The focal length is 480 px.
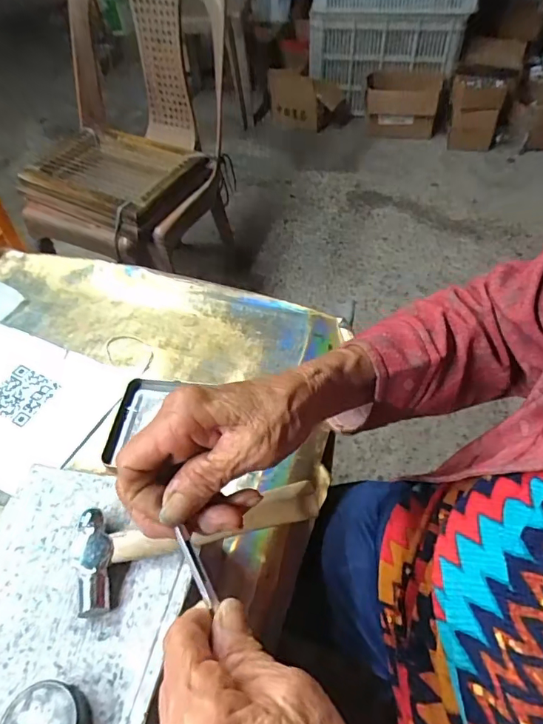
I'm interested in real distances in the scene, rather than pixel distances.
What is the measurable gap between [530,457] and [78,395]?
0.405 m

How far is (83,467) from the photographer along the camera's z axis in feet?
1.369

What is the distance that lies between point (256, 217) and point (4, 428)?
4.597ft

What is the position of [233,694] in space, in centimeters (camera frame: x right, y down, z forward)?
(-1.4, 12.5, 17.8)

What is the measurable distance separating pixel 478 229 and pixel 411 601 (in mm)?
1460

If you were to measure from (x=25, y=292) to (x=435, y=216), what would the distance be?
140.6cm

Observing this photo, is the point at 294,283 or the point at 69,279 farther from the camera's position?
the point at 294,283

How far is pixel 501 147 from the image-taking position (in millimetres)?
1808

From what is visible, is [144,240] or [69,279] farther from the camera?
[144,240]

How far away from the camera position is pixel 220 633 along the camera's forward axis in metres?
0.213

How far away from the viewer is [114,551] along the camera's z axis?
287 mm

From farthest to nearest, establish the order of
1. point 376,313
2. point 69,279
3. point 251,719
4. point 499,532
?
point 376,313
point 69,279
point 499,532
point 251,719

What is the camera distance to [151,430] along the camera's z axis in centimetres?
23.1

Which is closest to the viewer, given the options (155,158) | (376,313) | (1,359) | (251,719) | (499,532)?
(251,719)

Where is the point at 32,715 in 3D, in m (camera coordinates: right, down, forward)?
(-0.117, 0.173, 0.232)

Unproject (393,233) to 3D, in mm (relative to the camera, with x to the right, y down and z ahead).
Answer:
(402, -422, 1562)

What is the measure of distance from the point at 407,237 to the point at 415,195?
0.284 metres

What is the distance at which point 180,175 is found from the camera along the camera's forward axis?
1024mm

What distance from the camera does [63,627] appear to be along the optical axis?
0.905ft

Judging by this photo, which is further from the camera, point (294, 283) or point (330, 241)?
point (330, 241)

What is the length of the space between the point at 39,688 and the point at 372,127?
2.298 m

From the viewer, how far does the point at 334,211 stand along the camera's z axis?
1706 mm

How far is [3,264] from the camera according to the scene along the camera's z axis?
0.632 metres
